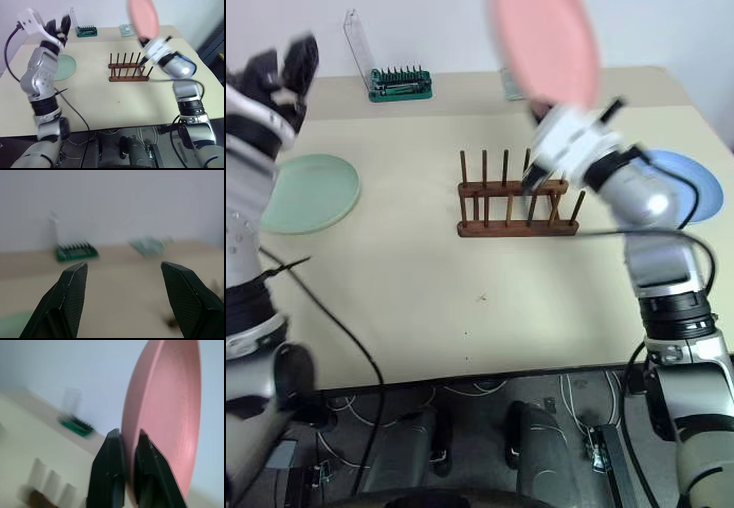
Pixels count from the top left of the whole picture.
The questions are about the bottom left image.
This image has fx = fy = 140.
So how far away from us is the spot at pixel 131,497 in this picture? Write numbers in words.

seven centimetres

Camera distance of the spot at pixel 12,360? Write numbers in words.

eighty-three centimetres

Can you tell me which is farther away, the spot at pixel 122,440 or the spot at pixel 187,399?

the spot at pixel 187,399

